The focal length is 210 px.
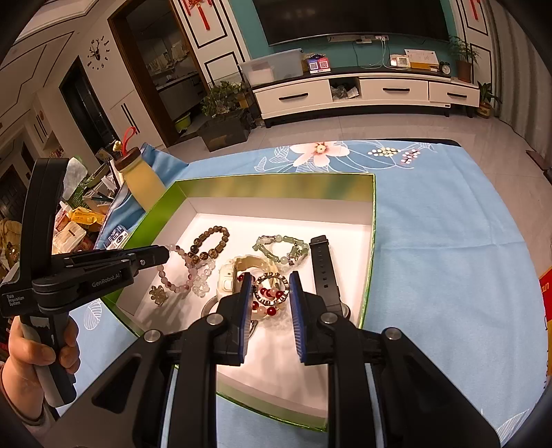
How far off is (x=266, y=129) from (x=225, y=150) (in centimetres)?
41.0

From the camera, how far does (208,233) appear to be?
0.29 m

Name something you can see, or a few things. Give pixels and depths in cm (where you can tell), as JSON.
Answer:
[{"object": "blue floral cloth", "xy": [448, 241], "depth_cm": 18.0}, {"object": "pink bracelet", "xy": [164, 280]}]

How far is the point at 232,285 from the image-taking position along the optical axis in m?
0.18

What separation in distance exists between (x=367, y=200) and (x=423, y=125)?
5.294 ft

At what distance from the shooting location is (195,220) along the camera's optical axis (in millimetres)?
334

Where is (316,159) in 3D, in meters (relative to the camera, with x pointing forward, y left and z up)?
(0.361, -0.078, 0.115)

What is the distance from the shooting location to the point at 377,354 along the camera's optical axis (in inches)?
2.37

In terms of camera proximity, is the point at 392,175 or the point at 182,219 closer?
the point at 392,175

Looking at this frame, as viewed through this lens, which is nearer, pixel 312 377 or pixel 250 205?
pixel 312 377

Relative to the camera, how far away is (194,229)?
1.038ft

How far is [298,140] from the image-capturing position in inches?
56.17

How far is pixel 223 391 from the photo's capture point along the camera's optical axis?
3.76 inches

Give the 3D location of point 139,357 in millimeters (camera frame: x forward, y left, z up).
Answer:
(50, 45, -45)

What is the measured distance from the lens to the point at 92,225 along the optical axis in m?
0.37

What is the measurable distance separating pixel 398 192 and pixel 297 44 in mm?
1841

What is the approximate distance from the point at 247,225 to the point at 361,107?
1.66 m

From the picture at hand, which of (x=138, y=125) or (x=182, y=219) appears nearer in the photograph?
(x=182, y=219)
